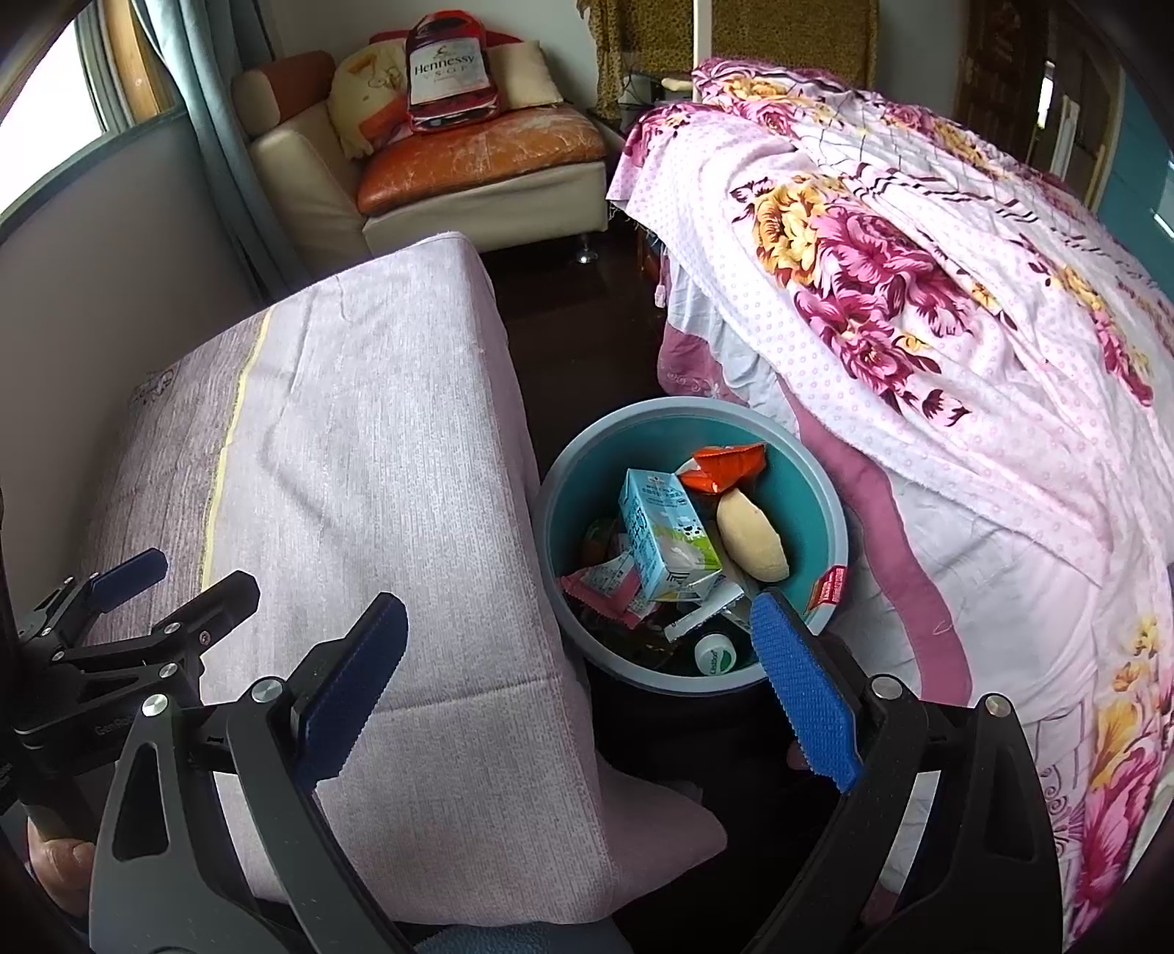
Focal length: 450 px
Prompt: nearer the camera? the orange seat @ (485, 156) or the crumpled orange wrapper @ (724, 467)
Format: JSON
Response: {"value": "crumpled orange wrapper"}

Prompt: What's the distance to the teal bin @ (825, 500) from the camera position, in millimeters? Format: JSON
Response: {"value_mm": 312}

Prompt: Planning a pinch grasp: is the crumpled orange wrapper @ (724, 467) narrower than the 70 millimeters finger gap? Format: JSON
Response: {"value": true}

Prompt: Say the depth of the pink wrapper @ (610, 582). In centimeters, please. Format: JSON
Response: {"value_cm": 33.9}

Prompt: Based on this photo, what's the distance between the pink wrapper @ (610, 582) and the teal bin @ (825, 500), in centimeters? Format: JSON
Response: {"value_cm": 18.0}

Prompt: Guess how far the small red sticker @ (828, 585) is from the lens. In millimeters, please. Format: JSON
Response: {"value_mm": 274}

